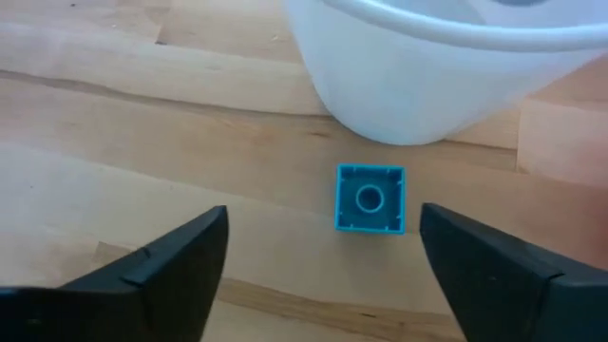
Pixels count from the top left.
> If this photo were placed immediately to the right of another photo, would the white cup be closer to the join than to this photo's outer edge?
no
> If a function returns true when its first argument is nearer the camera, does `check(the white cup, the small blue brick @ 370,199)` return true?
yes
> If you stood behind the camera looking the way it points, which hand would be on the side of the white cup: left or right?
right
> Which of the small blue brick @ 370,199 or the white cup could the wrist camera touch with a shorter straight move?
the white cup
